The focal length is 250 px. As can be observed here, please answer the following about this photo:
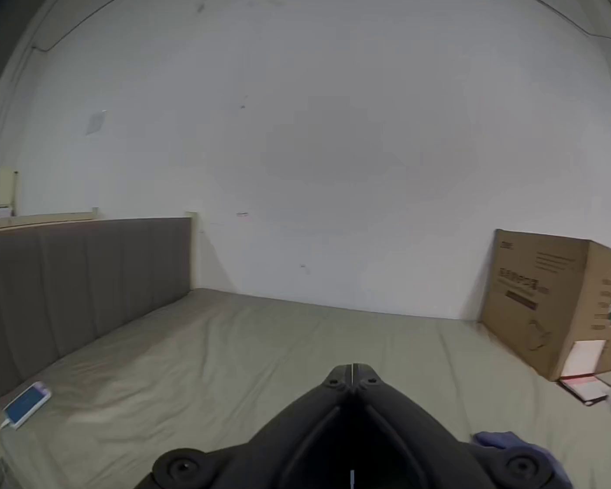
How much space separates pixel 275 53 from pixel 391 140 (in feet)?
2.603

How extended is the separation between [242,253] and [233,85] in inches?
35.29

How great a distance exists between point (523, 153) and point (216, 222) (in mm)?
1676

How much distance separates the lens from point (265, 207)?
1.170 meters

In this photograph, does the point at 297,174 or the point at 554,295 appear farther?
the point at 297,174

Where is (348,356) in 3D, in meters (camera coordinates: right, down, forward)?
(0.124, 0.340, 0.694)

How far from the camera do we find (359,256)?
3.686 feet

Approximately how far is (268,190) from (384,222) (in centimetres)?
56.2

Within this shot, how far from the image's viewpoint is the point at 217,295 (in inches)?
45.85

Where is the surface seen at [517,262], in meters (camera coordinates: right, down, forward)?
(0.905, 0.060, 0.798)

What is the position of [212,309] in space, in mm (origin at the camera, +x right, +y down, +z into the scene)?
(-392, 261, 974)

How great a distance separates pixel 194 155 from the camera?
1.202 metres

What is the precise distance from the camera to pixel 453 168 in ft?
3.346

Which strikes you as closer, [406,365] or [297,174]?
[406,365]

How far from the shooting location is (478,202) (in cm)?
101.1

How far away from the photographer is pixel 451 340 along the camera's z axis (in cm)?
80.4

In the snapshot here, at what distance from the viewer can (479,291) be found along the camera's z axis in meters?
1.042

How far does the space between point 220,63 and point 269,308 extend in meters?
1.348

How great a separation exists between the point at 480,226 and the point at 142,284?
59.98 inches

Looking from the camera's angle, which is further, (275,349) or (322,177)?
(322,177)

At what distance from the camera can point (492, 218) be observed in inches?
39.59
